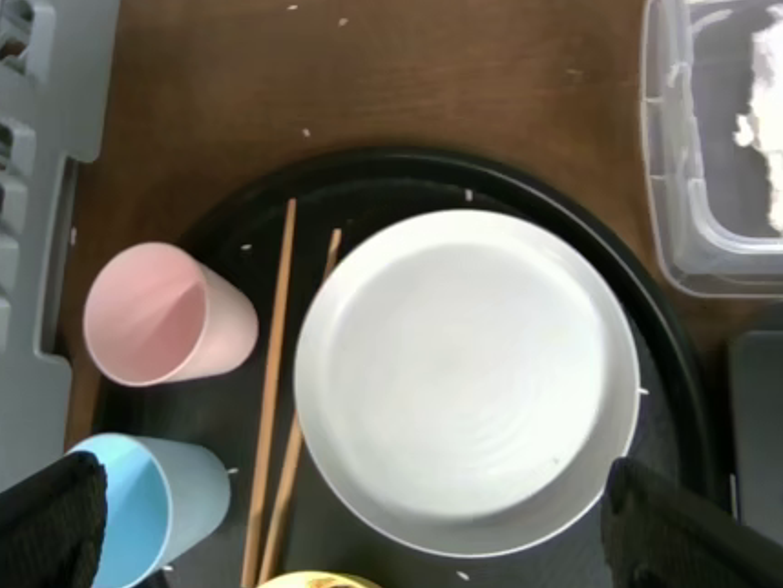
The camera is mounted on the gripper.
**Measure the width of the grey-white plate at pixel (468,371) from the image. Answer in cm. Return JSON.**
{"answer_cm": 18.6}

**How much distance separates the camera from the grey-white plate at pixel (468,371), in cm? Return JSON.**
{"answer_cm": 34.0}

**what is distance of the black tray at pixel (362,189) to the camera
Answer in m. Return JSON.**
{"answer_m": 0.386}

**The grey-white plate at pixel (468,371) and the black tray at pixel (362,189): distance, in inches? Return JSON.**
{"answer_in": 5.3}

